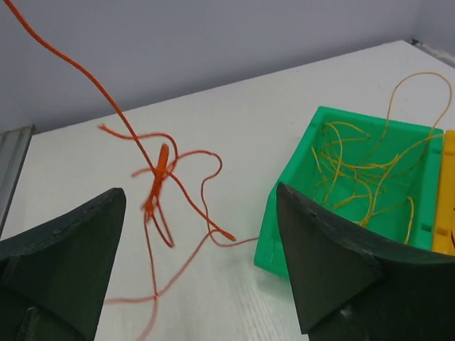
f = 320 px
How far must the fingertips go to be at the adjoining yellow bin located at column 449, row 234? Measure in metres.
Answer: 0.189 m
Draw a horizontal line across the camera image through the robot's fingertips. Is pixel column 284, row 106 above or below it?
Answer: above
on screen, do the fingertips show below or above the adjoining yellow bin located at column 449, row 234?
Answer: above
